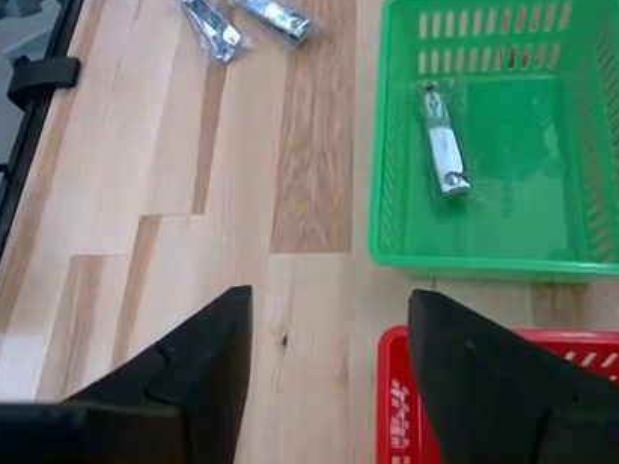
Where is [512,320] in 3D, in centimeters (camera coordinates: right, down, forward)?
(9.7, 4.2, 24.0)

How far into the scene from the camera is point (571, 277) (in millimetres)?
213

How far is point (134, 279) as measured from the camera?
288 millimetres

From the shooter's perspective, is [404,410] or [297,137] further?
[297,137]

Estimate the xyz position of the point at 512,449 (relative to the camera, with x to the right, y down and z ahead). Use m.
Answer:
(0.027, 0.029, 0.068)

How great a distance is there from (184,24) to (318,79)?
12.6 cm

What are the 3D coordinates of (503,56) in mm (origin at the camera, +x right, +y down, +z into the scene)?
(110, -99, 279)

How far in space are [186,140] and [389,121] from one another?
146 millimetres

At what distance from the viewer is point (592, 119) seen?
9.92 inches

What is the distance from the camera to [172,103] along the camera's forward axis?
33.6cm

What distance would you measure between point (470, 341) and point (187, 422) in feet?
0.149

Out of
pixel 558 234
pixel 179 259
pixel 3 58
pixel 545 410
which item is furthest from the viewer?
pixel 3 58

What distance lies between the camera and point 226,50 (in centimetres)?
33.8

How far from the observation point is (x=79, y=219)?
12.31 inches

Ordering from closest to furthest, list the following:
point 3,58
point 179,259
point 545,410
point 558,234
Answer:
point 545,410 < point 558,234 < point 179,259 < point 3,58

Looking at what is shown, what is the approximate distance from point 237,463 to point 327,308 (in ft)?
0.288

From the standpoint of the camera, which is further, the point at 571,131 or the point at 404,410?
the point at 571,131

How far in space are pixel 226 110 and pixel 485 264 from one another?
0.666 ft

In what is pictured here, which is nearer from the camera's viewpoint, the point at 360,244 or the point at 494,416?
the point at 494,416

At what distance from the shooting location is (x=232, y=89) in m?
0.330

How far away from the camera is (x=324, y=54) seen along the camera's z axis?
327 millimetres

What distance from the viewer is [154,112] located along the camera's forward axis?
336 millimetres

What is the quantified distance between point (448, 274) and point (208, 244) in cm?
13.6
